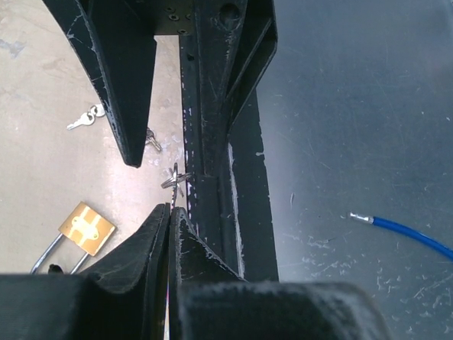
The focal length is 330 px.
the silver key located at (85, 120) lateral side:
left
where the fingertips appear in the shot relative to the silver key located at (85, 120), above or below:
below
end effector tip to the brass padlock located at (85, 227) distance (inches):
11.4
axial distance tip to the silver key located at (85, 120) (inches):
10.6
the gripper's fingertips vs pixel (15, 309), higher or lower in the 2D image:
higher
